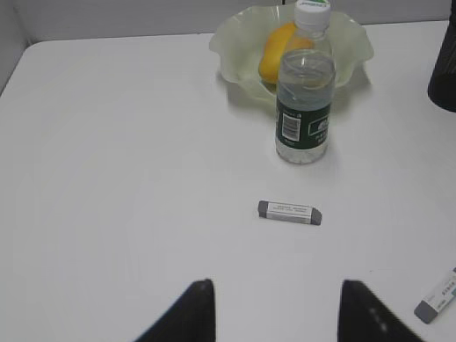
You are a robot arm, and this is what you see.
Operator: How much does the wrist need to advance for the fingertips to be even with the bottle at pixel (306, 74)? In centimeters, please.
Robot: 32.6
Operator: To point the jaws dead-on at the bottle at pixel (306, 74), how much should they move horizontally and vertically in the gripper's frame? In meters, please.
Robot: 0.033 right / 0.035 up
